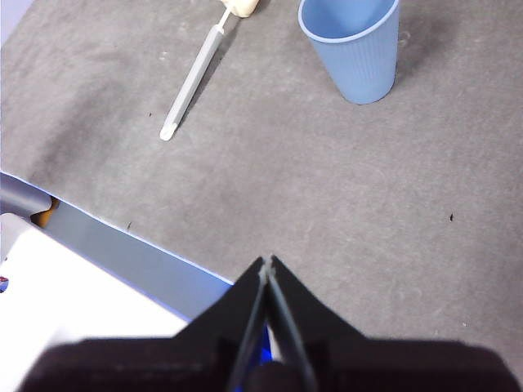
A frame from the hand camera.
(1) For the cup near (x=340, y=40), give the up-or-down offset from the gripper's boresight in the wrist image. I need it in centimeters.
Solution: 8.1cm up
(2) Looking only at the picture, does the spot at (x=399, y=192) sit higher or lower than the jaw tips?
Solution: higher
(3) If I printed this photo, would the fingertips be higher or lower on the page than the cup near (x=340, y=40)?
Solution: lower
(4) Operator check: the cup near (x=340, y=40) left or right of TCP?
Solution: right
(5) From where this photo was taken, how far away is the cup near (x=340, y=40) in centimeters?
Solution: 28.9cm
